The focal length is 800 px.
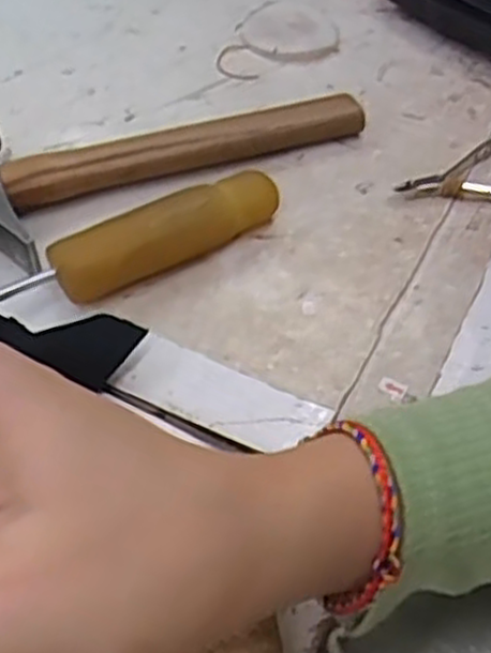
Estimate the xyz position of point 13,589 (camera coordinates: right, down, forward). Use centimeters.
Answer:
(-4.1, 4.7, 15.2)

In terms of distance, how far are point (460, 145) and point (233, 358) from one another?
0.184 m

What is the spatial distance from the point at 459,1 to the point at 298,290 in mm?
260

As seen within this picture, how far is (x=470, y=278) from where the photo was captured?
356 mm

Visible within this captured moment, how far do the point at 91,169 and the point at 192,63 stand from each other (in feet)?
0.410

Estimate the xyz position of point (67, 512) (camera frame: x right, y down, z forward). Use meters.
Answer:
(-0.033, 0.035, 0.158)

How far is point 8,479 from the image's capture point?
164 mm

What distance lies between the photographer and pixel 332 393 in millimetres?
315

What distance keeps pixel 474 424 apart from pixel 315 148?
0.231 meters

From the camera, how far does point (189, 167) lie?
390mm

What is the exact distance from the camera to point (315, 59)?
0.467 metres

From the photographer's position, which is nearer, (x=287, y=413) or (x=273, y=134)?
(x=287, y=413)

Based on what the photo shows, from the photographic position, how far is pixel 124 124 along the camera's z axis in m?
0.428

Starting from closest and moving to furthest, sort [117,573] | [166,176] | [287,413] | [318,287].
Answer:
[117,573] → [287,413] → [318,287] → [166,176]

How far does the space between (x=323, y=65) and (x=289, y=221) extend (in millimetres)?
138

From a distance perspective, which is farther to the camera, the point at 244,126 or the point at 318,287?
the point at 244,126

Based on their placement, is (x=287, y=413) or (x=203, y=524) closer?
(x=203, y=524)

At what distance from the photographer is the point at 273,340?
1.099ft

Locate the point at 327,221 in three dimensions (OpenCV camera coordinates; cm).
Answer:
(4.0, -5.1, 37.8)

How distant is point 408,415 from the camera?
213mm

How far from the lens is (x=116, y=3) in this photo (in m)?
0.494

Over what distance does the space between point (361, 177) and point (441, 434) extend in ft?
0.714

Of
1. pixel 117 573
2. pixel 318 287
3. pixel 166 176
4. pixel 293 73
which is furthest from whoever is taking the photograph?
pixel 293 73
